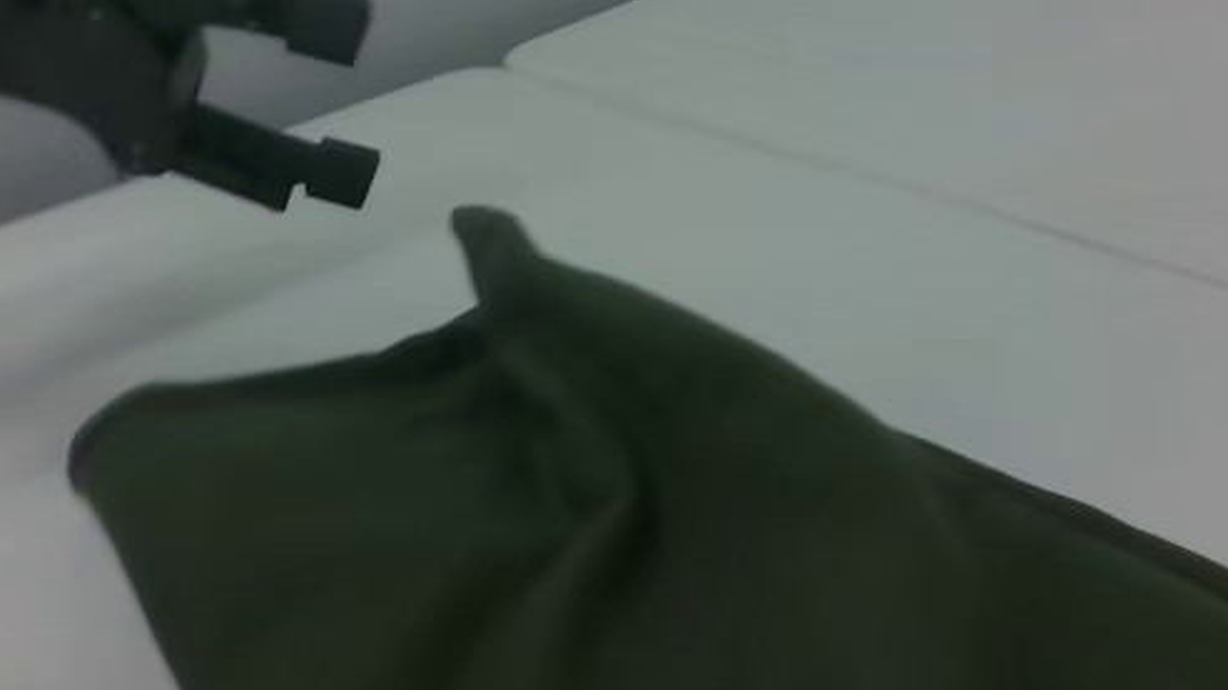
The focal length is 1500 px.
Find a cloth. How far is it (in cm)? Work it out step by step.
Location: (554, 599)
Edge pixels: (120, 554), (1189, 554)
Size in the image = 1189 - 120 = 1069 px
True size: about 29.1 cm
Depth = focal length * true size / size in the image = 1500 * 29.1 / 1069 = 40.8 cm
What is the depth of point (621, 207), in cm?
63.0
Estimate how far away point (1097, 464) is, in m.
0.403
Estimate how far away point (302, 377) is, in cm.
52.9
